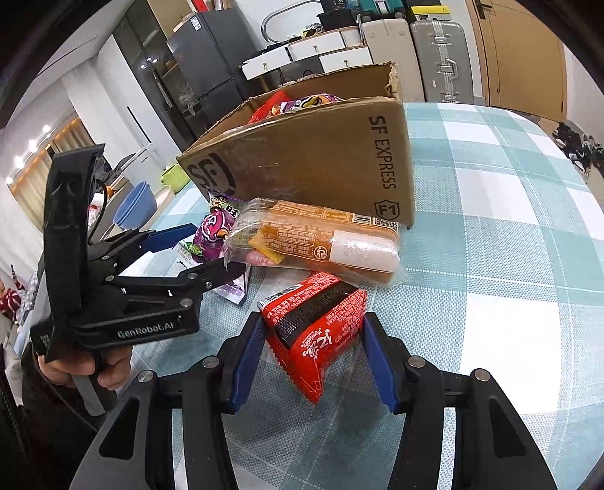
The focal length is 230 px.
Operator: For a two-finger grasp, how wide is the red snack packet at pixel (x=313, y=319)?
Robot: 5.0 centimeters
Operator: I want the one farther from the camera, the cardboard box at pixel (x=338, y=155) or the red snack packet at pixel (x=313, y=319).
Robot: the cardboard box
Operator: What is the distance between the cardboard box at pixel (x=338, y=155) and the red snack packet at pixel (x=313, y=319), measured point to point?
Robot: 10.0 centimeters
